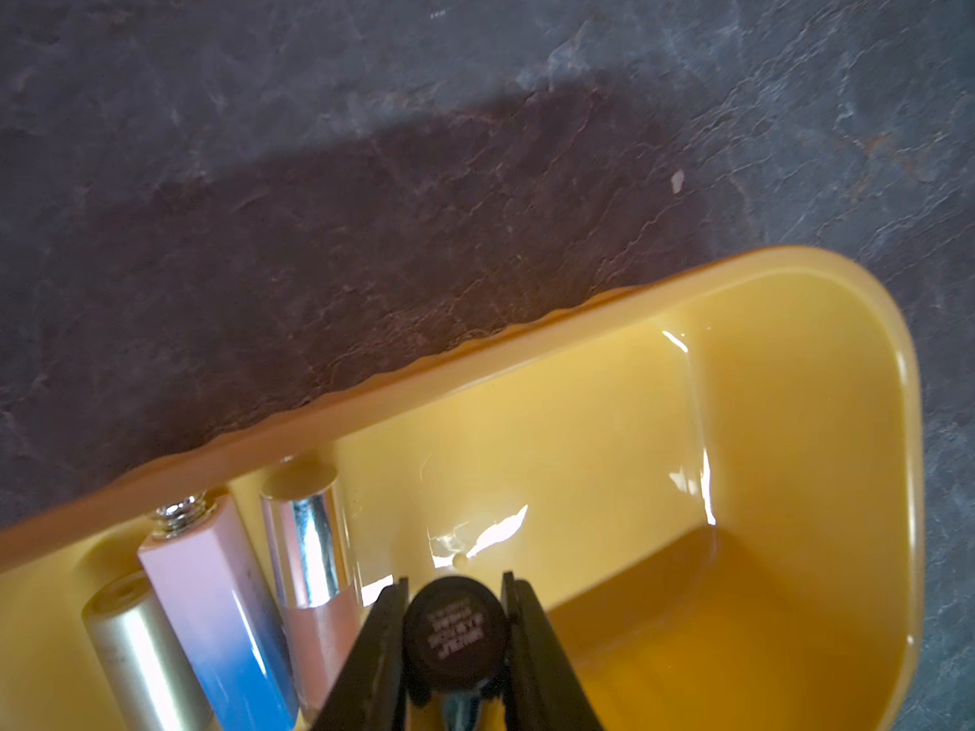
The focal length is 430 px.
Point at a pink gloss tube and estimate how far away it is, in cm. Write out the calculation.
Location: (301, 500)
Edges: (277, 596), (354, 583)
Size in pixels = sqrt((354 - 277)^2 + (596 - 583)^2) = 78 px
Physical size ≈ 2.2 cm
Distance from the camera = focal length * physical size / size in pixels = 430 * 2.2 / 78 = 12.1 cm
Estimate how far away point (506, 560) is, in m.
0.164
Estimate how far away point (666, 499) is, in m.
0.179
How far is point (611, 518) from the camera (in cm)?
17.3
